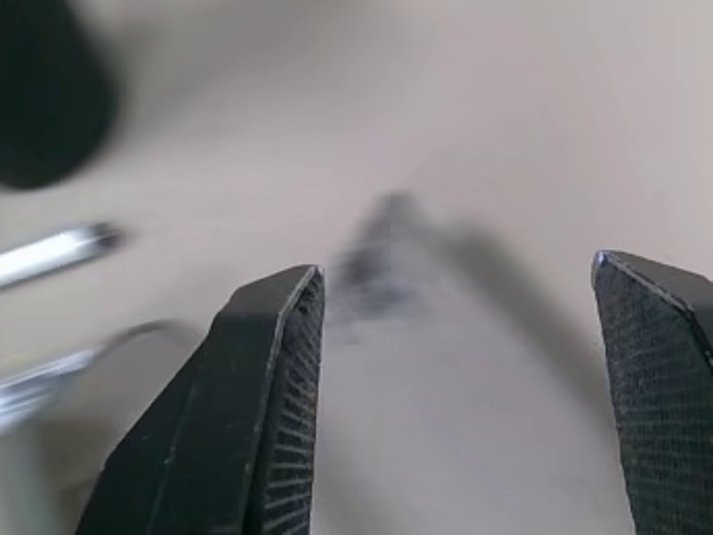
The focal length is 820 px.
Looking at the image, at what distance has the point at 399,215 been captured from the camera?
23.3 cm

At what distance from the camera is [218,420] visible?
0.226ft

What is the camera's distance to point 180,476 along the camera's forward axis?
6.5 cm

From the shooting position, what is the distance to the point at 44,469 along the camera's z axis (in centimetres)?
21.0

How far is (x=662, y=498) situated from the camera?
0.081 meters

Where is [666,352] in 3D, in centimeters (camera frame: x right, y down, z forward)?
(3.0, 0.8, 8.0)

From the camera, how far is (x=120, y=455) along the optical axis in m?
0.068

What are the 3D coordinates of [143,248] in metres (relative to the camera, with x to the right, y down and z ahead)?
(-0.063, -0.005, 0.245)

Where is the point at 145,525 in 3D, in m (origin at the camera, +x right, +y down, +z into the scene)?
(-0.016, 0.019, 0.062)

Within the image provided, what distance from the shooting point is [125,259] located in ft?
0.801

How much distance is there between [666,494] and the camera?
79mm

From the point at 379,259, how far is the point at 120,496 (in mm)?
164

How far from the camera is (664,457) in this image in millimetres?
80
